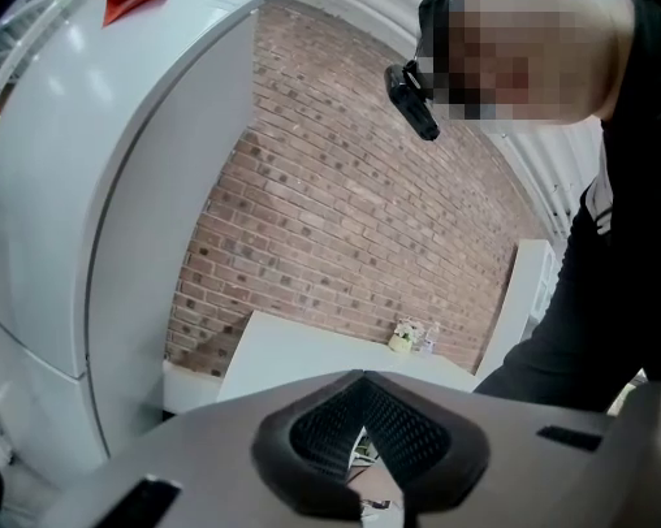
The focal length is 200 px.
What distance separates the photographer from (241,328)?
2.706 ft

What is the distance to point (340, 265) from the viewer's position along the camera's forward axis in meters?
0.918

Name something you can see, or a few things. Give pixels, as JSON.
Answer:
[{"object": "tall white cabinet", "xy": [64, 208]}]

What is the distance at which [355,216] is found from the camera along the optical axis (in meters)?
0.921

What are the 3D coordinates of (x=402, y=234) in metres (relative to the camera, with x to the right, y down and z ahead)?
(0.381, -0.161, 0.996)

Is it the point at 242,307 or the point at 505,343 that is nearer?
the point at 242,307

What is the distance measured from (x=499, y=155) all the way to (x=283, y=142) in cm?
175.0

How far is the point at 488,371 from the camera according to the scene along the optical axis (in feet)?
3.733

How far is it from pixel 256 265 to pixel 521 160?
2162mm

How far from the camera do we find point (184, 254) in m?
0.689

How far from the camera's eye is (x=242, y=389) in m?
0.338

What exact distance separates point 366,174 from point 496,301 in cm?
152.4

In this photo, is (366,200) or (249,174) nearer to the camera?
(249,174)

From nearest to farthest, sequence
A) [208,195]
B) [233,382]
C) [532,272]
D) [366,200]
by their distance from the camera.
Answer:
[233,382]
[208,195]
[366,200]
[532,272]

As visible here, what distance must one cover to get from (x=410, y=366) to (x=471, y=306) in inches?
32.49

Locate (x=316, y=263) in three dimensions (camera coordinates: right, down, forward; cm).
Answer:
(-6.2, -0.3, 88.9)

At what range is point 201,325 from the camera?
2.563 ft

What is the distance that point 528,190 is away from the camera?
1366 mm
